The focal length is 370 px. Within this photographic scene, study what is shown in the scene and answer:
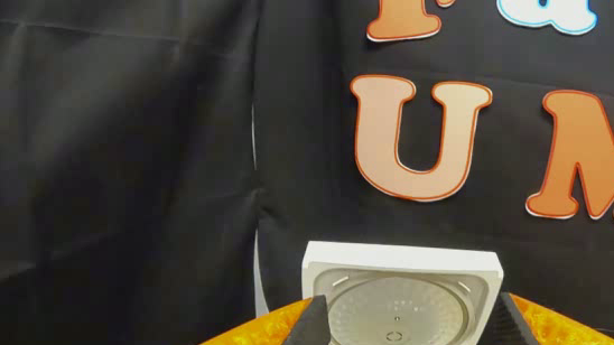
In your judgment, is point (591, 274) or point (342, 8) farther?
point (342, 8)

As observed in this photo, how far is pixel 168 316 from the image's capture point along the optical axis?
742 mm

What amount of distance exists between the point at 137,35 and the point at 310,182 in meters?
0.617

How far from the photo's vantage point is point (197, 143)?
0.829 metres

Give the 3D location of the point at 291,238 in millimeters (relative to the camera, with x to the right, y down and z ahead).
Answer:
(-50, 215, 1033)

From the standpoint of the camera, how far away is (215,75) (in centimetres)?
85.2

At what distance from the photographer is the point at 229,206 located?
951mm

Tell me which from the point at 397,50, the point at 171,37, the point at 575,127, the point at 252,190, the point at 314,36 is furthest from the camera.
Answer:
the point at 252,190

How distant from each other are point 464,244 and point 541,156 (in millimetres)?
293

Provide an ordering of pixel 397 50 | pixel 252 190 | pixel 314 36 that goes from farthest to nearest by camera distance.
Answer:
pixel 252 190, pixel 314 36, pixel 397 50

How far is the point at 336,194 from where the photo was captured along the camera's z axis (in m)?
0.967

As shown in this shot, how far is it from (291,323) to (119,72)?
0.629m

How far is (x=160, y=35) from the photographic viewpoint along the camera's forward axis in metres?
0.658

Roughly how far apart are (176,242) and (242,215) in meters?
0.251

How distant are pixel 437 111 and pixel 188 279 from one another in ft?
2.435

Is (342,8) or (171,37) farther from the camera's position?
(342,8)

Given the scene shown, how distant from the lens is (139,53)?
0.617 meters

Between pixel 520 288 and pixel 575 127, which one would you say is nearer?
pixel 575 127

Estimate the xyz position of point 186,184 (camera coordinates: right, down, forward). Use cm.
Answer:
(-28.5, 3.3, 80.9)

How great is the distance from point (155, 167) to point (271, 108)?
398 mm

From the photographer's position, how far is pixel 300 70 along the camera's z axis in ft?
3.098

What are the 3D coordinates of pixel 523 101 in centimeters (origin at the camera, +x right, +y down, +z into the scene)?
(45.6, -17.4, 64.8)

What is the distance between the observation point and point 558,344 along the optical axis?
8.7cm
